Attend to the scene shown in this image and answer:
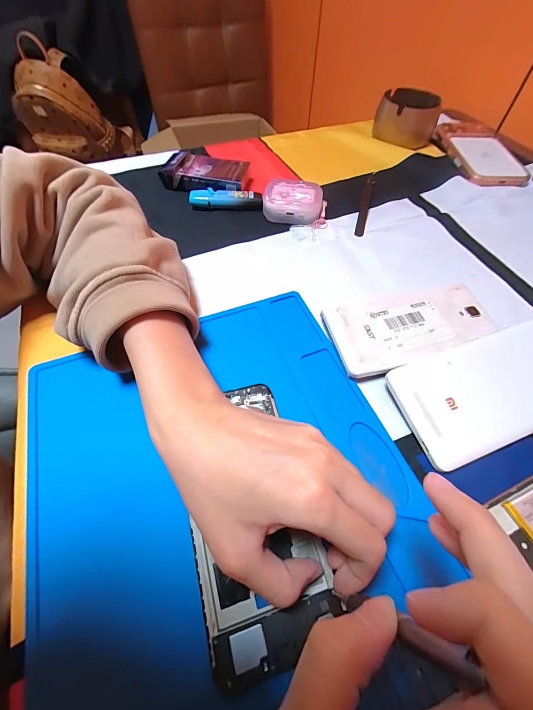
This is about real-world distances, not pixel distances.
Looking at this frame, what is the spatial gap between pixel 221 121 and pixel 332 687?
1178mm

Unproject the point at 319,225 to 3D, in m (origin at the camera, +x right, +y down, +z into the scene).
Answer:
(0.060, -0.146, 0.347)

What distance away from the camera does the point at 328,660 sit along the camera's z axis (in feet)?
0.30

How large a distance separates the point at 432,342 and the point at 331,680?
0.724 ft

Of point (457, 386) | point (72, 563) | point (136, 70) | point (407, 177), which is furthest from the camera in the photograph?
point (136, 70)

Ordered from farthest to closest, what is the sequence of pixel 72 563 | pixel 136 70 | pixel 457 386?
pixel 136 70, pixel 457 386, pixel 72 563

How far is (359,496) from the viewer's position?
0.475 ft

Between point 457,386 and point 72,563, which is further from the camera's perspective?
point 457,386

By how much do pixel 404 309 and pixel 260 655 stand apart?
249 millimetres

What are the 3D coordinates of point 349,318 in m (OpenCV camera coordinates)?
(0.069, -0.030, 0.254)

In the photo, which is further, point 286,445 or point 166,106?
point 166,106

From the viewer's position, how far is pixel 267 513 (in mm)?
137

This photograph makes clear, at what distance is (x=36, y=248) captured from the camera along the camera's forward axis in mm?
238

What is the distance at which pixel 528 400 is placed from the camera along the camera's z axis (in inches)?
8.76

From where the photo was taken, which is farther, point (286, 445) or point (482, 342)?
point (482, 342)

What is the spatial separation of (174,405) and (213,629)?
113mm

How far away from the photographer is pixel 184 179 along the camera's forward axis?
0.37m

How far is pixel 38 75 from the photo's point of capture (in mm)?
777

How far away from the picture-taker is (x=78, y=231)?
230 millimetres

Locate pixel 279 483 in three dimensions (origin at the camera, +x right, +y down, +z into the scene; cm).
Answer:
(0.6, 5.8, 13.8)

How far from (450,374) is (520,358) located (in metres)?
0.06

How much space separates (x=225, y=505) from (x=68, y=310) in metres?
0.17

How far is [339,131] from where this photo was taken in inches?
18.57
